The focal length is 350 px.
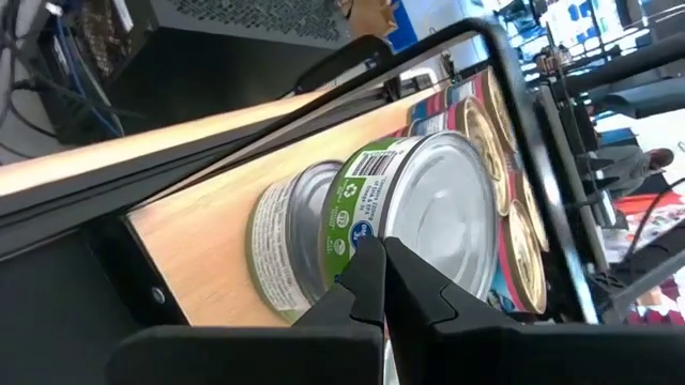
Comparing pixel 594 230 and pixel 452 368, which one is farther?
pixel 594 230

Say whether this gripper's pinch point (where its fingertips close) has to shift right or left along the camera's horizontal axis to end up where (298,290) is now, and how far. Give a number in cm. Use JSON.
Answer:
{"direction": "left", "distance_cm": 3.1}

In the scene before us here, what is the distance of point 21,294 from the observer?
0.136m

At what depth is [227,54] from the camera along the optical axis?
686mm

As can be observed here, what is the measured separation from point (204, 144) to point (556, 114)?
30.61 inches

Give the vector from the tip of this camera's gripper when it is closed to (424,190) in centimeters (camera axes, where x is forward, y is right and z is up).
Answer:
(2.1, 1.9, 2.1)

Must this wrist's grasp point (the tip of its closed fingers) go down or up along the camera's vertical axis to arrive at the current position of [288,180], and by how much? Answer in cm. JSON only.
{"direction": "up", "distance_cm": 2.7}

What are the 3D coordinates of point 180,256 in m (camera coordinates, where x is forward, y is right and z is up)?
(0.144, -0.069, -0.025)

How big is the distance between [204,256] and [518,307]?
0.704 feet

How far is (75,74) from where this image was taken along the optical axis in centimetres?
69.0

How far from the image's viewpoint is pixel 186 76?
2.291 ft

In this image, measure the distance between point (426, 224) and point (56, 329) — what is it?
156 millimetres

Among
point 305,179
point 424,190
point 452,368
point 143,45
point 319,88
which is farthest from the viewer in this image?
point 143,45

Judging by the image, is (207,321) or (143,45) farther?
(143,45)

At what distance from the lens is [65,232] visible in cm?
14.6

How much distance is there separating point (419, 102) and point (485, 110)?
4.03 inches

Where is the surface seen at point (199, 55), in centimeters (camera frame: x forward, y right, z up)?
(64.4, -27.2, 26.4)

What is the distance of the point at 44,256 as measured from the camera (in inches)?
5.62

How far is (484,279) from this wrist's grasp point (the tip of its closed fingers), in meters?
0.066

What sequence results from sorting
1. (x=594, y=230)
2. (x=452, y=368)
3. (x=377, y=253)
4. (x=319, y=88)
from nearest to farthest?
1. (x=452, y=368)
2. (x=377, y=253)
3. (x=319, y=88)
4. (x=594, y=230)

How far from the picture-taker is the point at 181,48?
23.70 inches

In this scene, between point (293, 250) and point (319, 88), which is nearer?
point (293, 250)

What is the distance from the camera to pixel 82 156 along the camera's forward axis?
0.160 meters

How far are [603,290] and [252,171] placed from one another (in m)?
0.492

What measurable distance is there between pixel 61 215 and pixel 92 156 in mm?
35

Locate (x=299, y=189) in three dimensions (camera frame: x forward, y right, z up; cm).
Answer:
(16.1, -2.1, 0.3)

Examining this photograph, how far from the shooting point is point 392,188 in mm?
117
